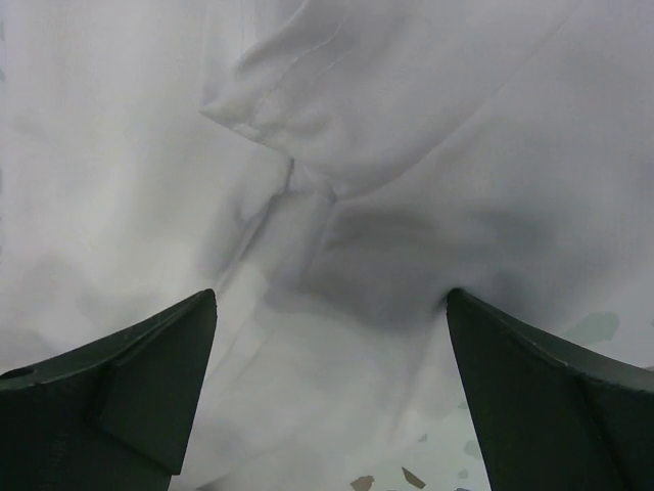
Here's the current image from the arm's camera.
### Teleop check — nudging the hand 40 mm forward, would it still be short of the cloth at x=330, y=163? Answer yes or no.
No.

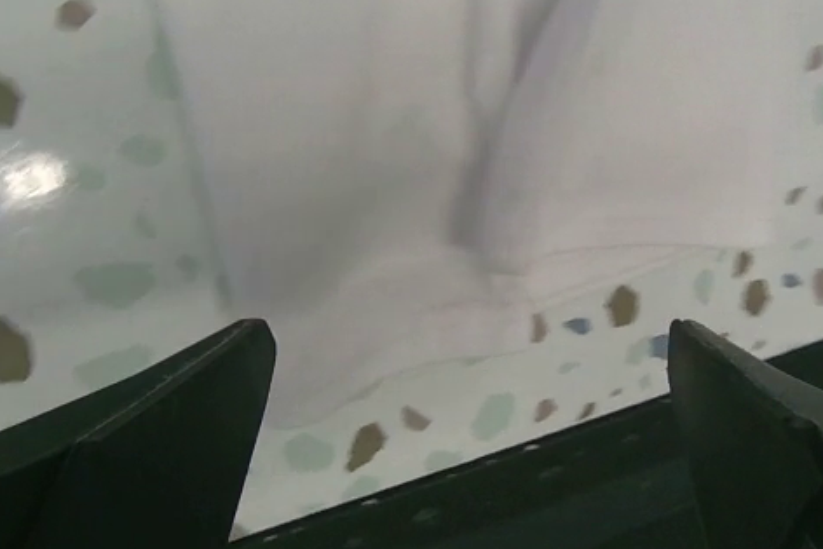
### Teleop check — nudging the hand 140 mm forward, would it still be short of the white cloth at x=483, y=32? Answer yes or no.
No.

